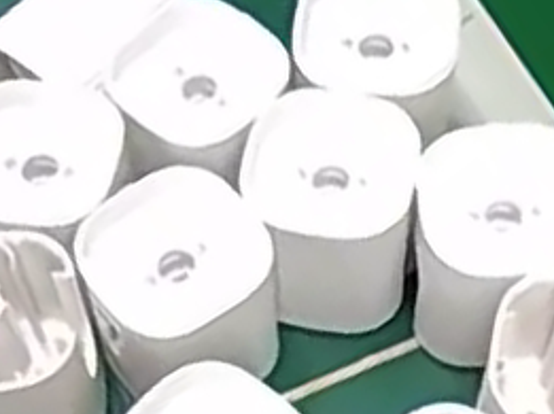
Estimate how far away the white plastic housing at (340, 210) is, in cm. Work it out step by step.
Edges: (329, 90), (329, 333)
Real size ≈ 8.0 cm
Size in the image = 333 - 90 = 243 px
Focal length ≈ 1380 px
Distance from the camera = focal length × real size / size in the image = 1380 × 8.0 / 243 = 45.4 cm
